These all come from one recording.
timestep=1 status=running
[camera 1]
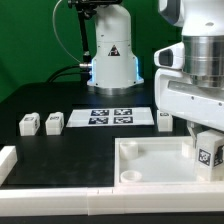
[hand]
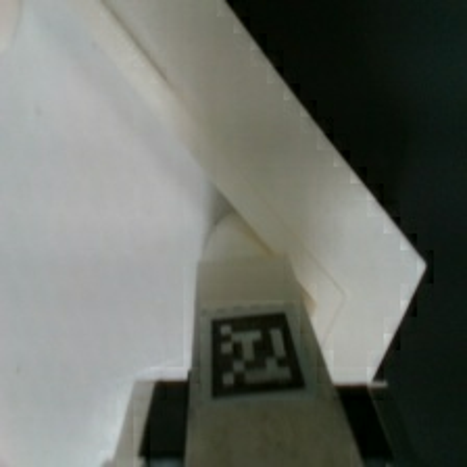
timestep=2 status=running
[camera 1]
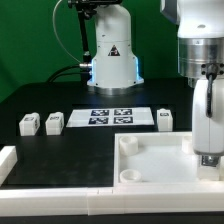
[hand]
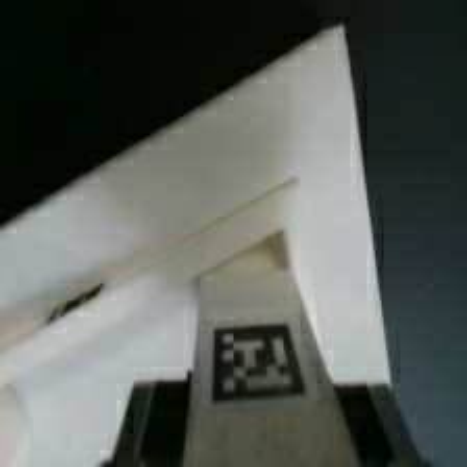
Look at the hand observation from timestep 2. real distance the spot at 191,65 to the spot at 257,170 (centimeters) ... 4.1
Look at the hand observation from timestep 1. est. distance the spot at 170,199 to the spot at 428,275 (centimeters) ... 11.2
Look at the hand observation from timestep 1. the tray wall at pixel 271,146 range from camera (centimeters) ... 10.5
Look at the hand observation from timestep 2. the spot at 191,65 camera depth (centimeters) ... 12.8
